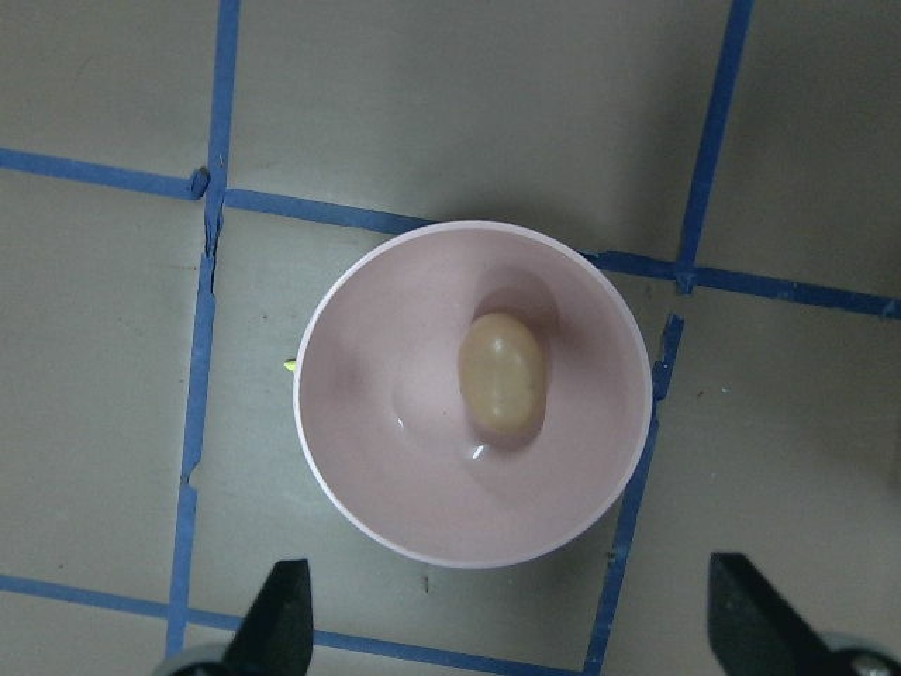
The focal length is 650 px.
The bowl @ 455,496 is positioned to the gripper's left.
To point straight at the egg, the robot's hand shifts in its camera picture up.
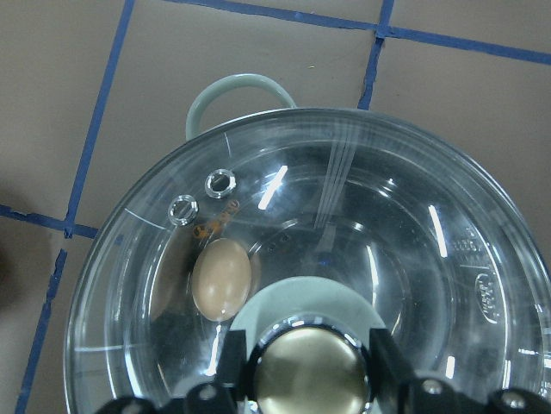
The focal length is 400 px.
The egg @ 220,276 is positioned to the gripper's left.
